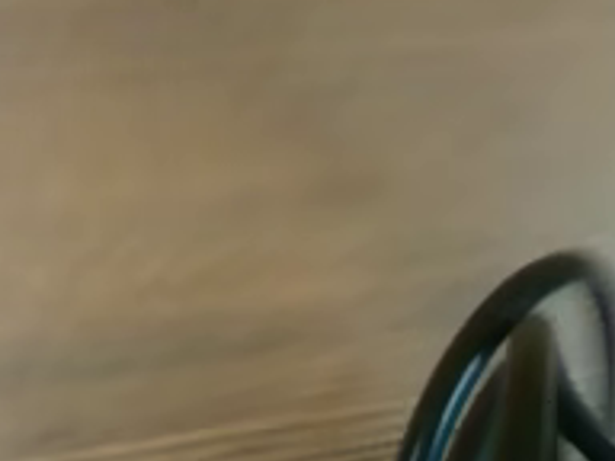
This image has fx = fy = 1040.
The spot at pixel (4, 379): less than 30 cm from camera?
Yes.

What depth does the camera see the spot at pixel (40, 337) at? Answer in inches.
7.0 in.

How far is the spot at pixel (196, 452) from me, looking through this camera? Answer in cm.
18.3 cm.

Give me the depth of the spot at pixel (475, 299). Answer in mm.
199 mm.

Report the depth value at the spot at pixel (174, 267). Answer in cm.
18.5 cm.

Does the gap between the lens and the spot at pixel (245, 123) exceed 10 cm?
Yes.

